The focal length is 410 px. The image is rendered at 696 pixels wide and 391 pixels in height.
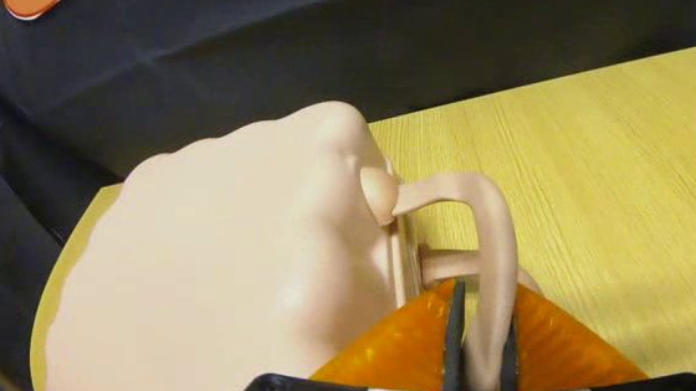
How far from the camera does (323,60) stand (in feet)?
1.363

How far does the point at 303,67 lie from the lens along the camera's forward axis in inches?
16.71

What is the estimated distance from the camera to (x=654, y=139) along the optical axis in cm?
27.6

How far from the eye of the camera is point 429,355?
9.9cm

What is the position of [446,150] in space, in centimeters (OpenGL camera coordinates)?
(10.1, 5.2, -39.2)

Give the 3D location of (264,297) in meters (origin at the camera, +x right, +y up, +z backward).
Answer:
(-0.031, -0.040, -0.133)

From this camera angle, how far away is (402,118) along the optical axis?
464 mm

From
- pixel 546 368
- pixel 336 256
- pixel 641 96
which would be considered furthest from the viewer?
pixel 641 96

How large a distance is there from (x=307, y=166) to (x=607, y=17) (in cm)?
40.9

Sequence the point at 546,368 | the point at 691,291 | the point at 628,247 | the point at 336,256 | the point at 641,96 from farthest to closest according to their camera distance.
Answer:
the point at 641,96
the point at 628,247
the point at 691,291
the point at 336,256
the point at 546,368

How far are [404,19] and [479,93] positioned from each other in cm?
14.1

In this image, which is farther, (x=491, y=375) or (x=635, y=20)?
(x=635, y=20)

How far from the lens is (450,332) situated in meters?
0.109

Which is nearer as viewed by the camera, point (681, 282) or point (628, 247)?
point (681, 282)

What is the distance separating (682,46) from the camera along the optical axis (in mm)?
344

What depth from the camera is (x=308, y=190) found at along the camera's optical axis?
0.161m

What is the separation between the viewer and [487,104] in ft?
1.390

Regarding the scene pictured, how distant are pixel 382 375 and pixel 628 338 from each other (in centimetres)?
18.3

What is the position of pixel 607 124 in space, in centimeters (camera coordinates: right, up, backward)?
(25.1, 7.3, -31.9)

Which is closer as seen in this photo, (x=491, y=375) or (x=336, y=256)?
(x=491, y=375)

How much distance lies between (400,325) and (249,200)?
0.294 feet

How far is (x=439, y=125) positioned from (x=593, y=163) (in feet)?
0.602

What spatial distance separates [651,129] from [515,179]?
5.88 inches
